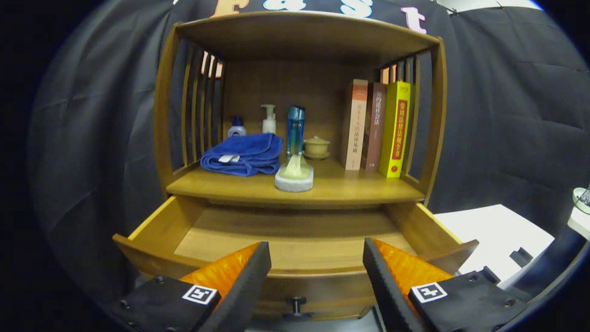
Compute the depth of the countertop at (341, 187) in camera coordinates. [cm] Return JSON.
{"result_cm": 39.5}
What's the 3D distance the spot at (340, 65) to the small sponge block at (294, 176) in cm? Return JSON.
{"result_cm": 49.2}
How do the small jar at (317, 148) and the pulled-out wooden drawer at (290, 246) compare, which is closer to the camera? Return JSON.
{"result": "pulled-out wooden drawer"}
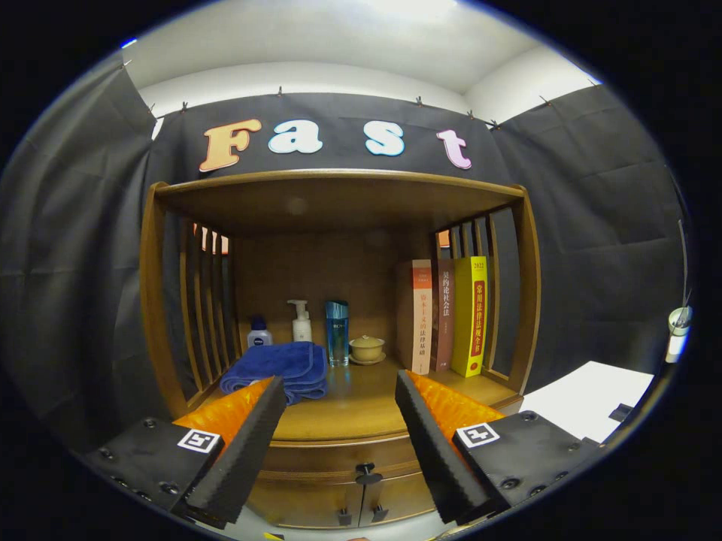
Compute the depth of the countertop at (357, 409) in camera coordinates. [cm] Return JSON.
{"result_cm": 33.6}
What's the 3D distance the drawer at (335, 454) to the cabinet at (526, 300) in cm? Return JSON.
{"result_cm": 38.1}
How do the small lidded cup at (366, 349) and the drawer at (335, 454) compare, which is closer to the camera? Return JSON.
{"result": "drawer"}
